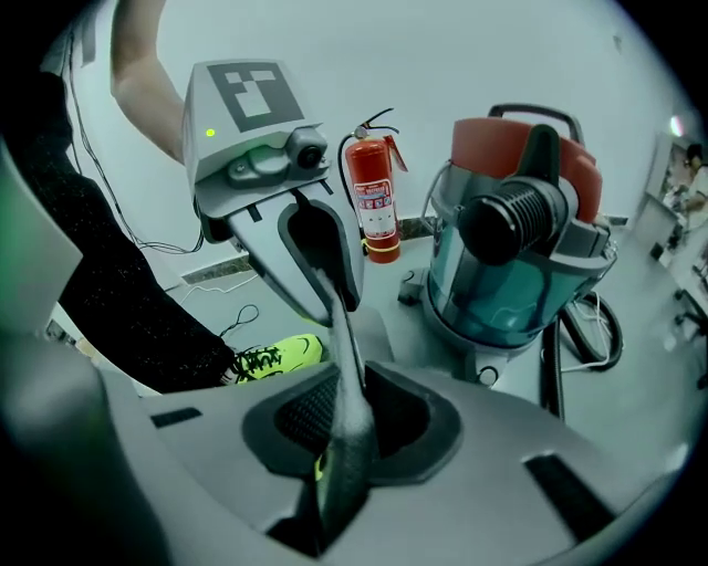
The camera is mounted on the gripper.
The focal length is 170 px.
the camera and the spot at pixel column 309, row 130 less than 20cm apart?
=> yep
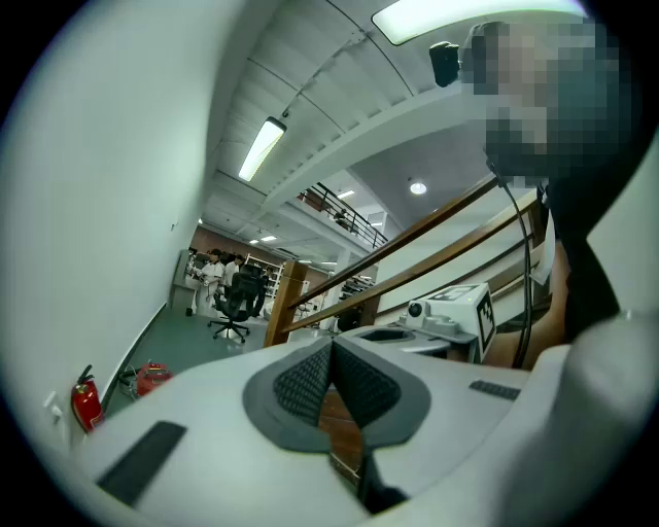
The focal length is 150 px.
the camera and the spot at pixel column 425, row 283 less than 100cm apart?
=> nope
